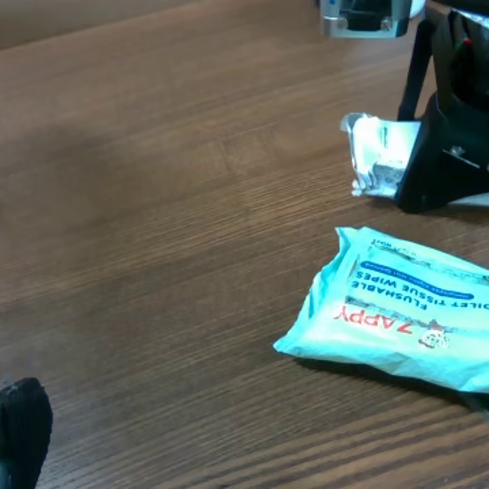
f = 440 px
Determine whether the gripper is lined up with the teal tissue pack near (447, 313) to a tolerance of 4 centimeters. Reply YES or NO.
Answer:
NO
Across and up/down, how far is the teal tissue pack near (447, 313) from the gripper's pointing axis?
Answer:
7.0 centimeters right, 3.2 centimeters down.
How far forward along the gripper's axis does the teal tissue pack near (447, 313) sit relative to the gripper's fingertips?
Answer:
Roughly 7.9 centimeters.
